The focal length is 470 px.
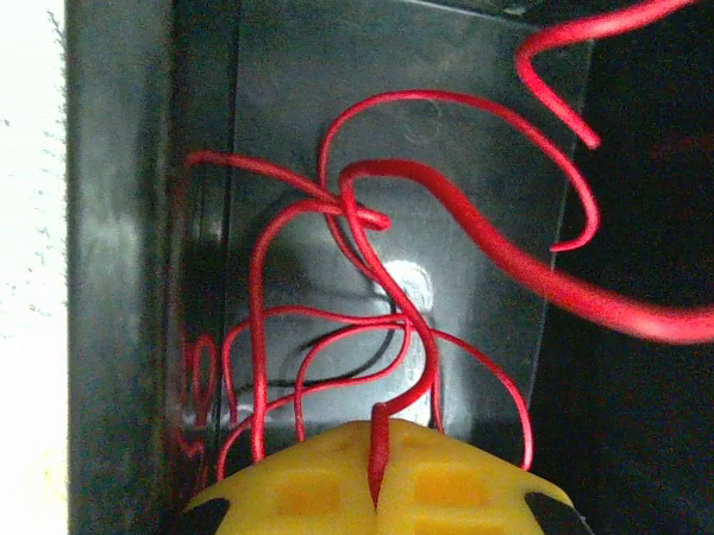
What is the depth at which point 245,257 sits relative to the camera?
0.124m

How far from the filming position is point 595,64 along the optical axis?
13.2cm

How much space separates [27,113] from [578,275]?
0.149 meters

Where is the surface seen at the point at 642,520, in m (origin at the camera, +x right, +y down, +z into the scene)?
(0.067, 0.060, 0.106)

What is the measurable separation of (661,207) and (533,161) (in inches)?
1.50

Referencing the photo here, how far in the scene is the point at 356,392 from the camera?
0.454 feet

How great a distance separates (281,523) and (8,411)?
10.3cm

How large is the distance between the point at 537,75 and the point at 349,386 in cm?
10.5

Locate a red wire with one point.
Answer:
[352, 212]

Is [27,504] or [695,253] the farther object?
[27,504]

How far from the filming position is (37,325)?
119 mm

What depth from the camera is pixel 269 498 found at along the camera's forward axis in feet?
0.212

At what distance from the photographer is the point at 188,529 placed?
5.7 cm

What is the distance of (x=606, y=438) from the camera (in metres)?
0.119

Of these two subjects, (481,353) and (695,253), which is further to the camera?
(481,353)

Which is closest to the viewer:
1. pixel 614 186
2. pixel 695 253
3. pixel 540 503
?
pixel 540 503

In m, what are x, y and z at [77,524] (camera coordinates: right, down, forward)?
(-0.029, 0.027, 0.048)

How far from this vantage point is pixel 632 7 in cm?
10.8
